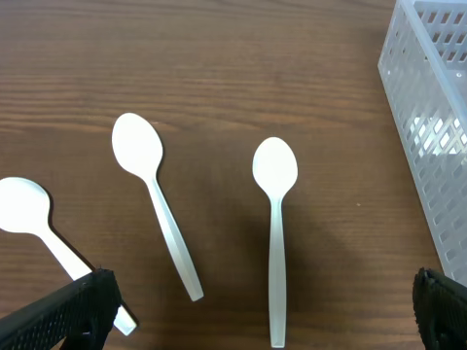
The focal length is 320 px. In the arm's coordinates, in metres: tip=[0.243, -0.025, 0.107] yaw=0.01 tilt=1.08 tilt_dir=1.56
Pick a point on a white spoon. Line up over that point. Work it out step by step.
White spoon: pixel (18, 199)
Spot straight below the gripper: (250, 344)
Offset right in the image ≈ -0.179 m
Offset up in the image ≈ 0.093 m
Image right, in the arm's axes = (cos(yaw), sin(yaw)) = (cos(0.01), sin(0.01)) = (1.000, 0.010)
Image up, in the arm's axes = (-sin(yaw), cos(yaw)) = (-0.010, 1.000)
Move = offset right × image right + offset up × image up = -0.179 × (1.000, 0.010) + 0.093 × (-0.010, 1.000) = (-0.180, 0.091) m
New position = tip + move = (0.243, -0.025) + (-0.180, 0.091) = (0.063, 0.066) m
Length of the move = √((-0.180)² + 0.091²) = 0.202 m
Lined up already (within 0.02 m)? 0.202 ≥ 0.02, so no
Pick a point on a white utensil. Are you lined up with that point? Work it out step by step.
White utensil: pixel (137, 146)
Spot straight below the gripper: (250, 344)
Offset right in the image ≈ -0.100 m
Offset up in the image ≈ 0.145 m
Image right, in the arm's axes = (cos(yaw), sin(yaw)) = (cos(0.01), sin(0.01)) = (1.000, 0.010)
Image up, in the arm's axes = (-sin(yaw), cos(yaw)) = (-0.010, 1.000)
Move = offset right × image right + offset up × image up = -0.100 × (1.000, 0.010) + 0.145 × (-0.010, 1.000) = (-0.101, 0.144) m
New position = tip + move = (0.243, -0.025) + (-0.101, 0.144) = (0.142, 0.119) m
Length of the move = √((-0.101)² + 0.144²) = 0.176 m
Lined up (within 0.02 m)? 0.176 ≥ 0.02, so no
